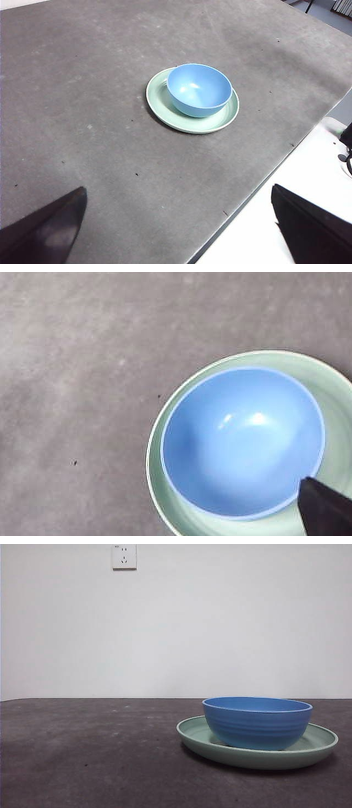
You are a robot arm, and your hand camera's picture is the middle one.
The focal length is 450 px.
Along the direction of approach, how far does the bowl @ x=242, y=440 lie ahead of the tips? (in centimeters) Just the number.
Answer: 26.9
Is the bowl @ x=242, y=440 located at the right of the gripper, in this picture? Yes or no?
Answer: Yes
